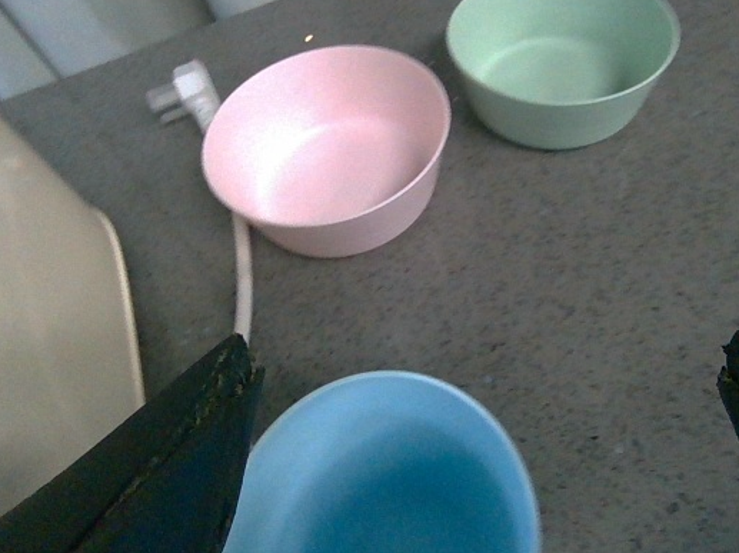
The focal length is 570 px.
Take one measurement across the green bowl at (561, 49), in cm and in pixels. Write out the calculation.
Actual size ≈ 11.5 cm
Opposite edges: (466, 93), (670, 8)
Size in pixels = sqrt((670 - 466)^2 + (93 - 8)^2) = 221 px
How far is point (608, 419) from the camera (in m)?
0.222
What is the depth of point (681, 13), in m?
0.365
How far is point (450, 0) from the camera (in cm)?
40.1
